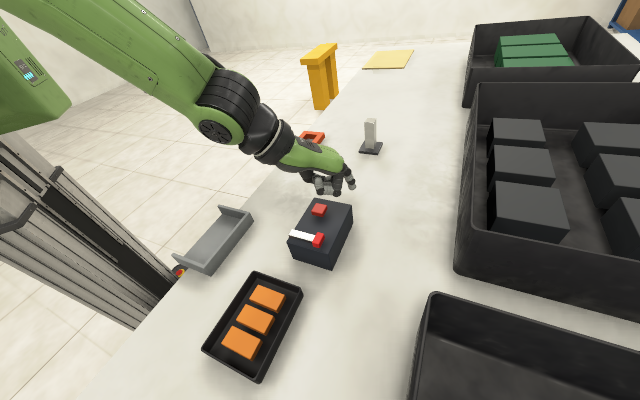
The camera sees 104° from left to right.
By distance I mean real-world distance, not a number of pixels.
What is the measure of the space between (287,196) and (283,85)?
142.79 inches

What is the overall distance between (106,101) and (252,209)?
585.8 centimetres

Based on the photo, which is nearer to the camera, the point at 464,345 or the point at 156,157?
the point at 464,345

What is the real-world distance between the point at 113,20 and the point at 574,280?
1.986 ft

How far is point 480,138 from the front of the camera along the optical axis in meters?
0.716

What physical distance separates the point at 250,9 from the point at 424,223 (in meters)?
6.521

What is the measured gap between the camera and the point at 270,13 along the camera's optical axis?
5.218m

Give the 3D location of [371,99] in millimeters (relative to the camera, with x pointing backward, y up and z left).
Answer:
(-1020, 408, -209)

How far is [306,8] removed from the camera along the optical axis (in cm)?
488.2

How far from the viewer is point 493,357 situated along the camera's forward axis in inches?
13.81

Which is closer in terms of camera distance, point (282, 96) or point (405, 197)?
point (405, 197)

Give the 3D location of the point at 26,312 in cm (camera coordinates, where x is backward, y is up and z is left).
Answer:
(-156.4, -70.0, 182.6)

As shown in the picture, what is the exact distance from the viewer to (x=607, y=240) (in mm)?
447

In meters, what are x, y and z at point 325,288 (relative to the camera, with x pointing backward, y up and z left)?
(-0.468, -0.165, -0.010)

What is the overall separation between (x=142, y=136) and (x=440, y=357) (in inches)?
155.50

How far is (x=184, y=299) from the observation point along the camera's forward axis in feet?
1.631

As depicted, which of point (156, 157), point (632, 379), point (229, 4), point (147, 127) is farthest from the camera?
point (229, 4)

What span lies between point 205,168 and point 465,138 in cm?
232.6

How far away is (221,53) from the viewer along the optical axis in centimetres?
617.9

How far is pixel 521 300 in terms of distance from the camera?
1.320ft

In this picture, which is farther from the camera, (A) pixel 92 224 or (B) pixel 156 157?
(B) pixel 156 157

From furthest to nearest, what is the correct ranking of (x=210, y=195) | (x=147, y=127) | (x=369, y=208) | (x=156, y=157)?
(x=147, y=127) > (x=156, y=157) > (x=210, y=195) > (x=369, y=208)

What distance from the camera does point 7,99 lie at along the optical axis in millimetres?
485
